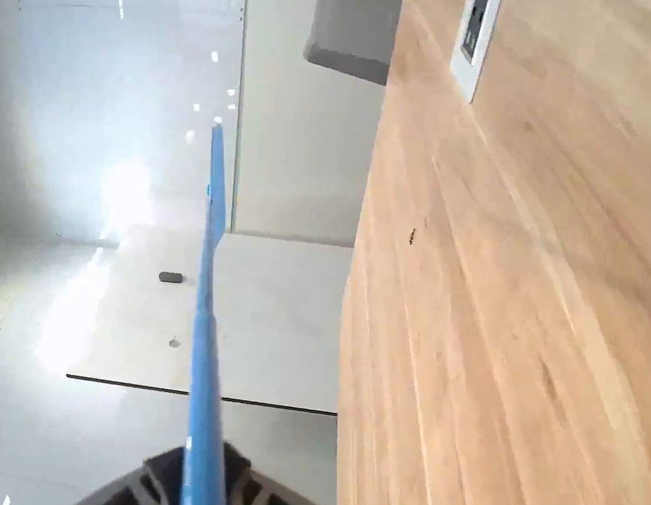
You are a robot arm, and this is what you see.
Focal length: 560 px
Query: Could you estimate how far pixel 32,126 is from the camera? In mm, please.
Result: 3031 millimeters or so.
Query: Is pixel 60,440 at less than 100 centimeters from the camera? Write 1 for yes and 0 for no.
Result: 0
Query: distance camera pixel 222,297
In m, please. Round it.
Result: Its depth is about 2.85 meters.
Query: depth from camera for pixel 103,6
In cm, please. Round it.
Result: The depth is 269 centimeters.
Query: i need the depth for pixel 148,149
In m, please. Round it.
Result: I'd say 3.15 meters.
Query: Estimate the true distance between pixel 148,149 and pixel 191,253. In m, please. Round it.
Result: Approximately 0.67 meters.
